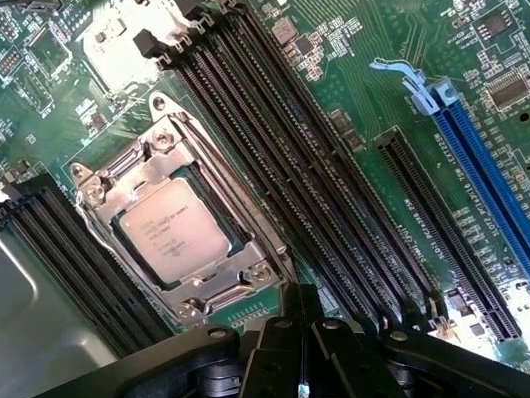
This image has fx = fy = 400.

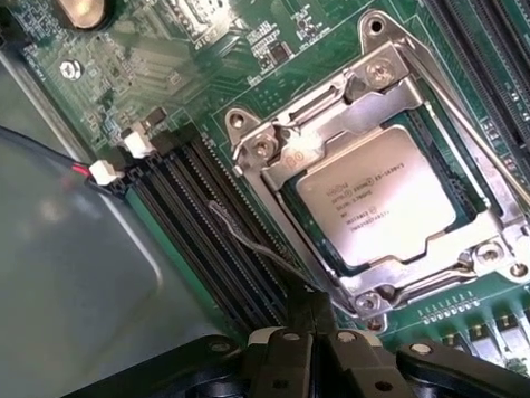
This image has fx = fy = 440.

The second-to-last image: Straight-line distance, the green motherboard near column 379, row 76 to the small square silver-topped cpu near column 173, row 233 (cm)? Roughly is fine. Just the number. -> 10
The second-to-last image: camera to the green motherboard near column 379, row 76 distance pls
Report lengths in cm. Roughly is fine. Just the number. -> 13
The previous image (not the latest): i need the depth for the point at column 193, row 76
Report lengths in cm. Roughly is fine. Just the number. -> 15
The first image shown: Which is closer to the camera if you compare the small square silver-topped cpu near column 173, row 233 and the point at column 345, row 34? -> point at column 345, row 34
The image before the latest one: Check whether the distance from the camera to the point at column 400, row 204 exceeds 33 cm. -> No.
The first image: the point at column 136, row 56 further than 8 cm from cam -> Yes.
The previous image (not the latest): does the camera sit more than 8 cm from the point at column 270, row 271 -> Yes.
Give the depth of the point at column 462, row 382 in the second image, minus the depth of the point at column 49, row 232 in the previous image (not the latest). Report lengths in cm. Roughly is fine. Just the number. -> -10
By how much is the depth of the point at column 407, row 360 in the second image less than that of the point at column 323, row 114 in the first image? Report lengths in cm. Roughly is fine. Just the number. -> 4
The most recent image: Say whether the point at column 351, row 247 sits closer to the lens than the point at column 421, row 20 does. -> No.
